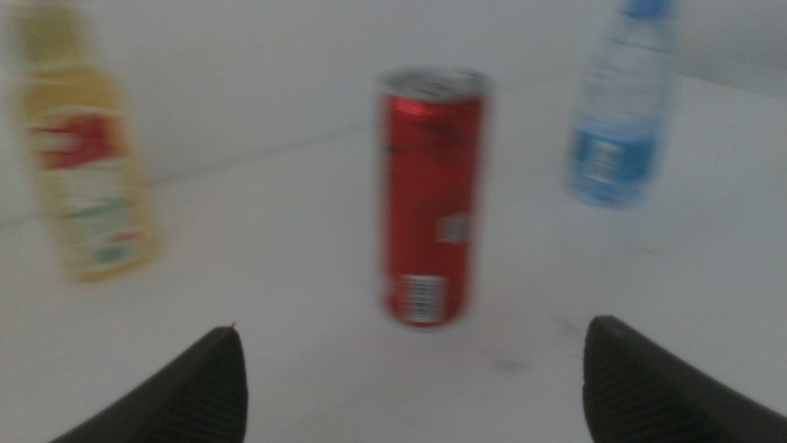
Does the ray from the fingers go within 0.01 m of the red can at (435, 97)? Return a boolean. false
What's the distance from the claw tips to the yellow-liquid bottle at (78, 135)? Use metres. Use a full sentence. The yellow-liquid bottle at (78, 135) sits 0.306 m from the gripper's fingertips.
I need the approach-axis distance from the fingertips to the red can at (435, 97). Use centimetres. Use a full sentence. In the pointing direction, the distance still to close between the jaws and the red can at (435, 97) is 16.9 cm.
